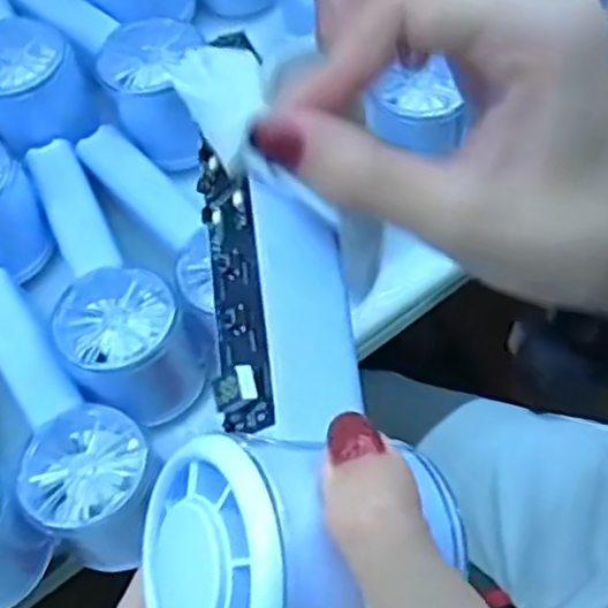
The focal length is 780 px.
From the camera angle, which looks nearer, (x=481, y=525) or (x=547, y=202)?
(x=547, y=202)

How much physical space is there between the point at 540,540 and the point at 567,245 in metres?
0.37

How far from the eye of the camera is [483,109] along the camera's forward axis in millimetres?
191

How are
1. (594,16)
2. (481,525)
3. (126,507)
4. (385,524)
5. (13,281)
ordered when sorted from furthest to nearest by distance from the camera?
(481,525), (13,281), (126,507), (594,16), (385,524)

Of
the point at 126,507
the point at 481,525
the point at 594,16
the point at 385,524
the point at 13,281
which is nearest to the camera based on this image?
the point at 385,524

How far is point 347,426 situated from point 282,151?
72mm

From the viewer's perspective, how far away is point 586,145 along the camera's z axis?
19.5 cm

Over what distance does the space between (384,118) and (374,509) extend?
9.7 centimetres

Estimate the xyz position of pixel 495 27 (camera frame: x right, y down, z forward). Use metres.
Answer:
(0.045, -0.064, 0.184)

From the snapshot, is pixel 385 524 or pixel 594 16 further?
pixel 594 16

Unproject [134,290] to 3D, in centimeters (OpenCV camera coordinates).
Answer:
(-7.7, -0.6, 36.8)

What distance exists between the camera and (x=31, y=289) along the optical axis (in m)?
0.41

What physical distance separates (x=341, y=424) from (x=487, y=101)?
0.281ft

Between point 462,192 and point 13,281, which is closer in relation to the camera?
point 462,192

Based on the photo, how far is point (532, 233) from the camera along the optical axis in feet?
0.66

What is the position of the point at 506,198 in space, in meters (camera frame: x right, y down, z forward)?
(0.052, -0.027, 0.198)

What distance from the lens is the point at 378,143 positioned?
0.20 m

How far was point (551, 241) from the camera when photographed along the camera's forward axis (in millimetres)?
202

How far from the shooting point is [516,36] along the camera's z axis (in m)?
0.18

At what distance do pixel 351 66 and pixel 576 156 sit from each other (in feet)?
0.20

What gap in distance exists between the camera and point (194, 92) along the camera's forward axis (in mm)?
196

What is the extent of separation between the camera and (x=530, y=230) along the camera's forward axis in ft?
0.66

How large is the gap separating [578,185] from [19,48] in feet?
1.05
